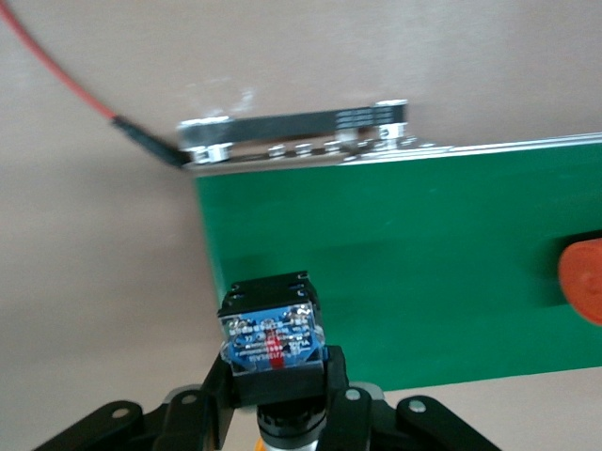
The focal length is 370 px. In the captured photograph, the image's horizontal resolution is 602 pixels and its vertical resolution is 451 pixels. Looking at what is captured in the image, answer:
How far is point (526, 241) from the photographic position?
202mm

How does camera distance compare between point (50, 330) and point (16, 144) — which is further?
point (50, 330)

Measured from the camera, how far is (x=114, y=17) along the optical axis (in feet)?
0.697

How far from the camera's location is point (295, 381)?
0.136m

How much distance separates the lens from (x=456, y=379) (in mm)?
230

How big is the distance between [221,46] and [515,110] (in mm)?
199

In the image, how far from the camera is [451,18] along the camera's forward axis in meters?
0.225

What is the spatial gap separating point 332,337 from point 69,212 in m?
0.198

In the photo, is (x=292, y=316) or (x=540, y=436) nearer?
(x=292, y=316)

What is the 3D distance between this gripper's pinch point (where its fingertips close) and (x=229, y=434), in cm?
21.6

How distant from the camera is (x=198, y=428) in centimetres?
9.4

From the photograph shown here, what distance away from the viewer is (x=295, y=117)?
188 mm

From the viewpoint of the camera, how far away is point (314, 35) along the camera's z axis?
22.3cm

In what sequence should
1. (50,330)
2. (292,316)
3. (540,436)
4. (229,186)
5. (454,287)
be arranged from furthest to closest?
1. (540,436)
2. (50,330)
3. (454,287)
4. (229,186)
5. (292,316)

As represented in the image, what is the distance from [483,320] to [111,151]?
0.258 m

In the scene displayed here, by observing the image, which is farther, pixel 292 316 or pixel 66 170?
pixel 66 170

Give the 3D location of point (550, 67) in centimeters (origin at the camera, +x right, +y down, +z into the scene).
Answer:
(16.3, -10.7, 23.9)

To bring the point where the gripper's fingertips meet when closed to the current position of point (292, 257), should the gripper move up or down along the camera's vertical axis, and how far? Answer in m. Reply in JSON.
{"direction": "up", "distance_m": 0.047}

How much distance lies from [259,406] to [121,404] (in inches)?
2.08

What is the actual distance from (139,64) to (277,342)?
7.52 inches

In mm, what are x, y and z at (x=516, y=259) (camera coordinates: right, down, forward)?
(121, 17, 206)

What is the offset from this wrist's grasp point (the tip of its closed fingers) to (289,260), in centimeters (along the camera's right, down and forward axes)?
(0.2, -4.5, 3.5)

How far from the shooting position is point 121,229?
0.257 meters

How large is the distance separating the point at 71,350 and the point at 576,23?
42.9 cm

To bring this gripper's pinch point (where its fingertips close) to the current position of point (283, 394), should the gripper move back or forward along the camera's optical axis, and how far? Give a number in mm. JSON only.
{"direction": "back", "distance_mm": 27}

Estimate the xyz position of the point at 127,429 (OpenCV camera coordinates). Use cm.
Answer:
(-5.1, 5.8, 10.4)

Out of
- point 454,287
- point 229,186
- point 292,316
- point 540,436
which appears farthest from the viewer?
point 540,436
